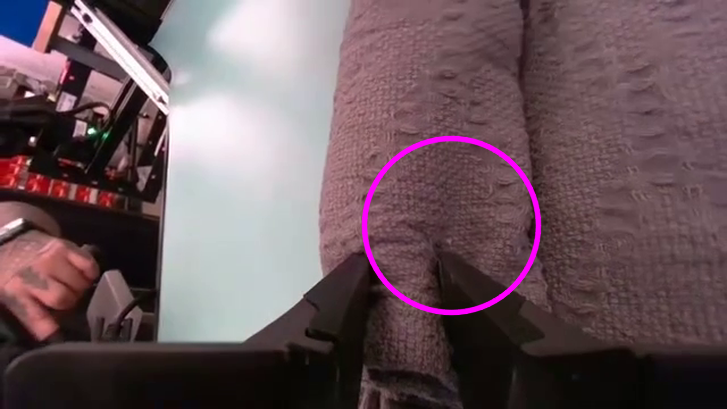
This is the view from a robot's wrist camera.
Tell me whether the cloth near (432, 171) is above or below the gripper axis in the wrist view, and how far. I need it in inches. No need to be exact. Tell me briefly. Around 1 inch up, I think.
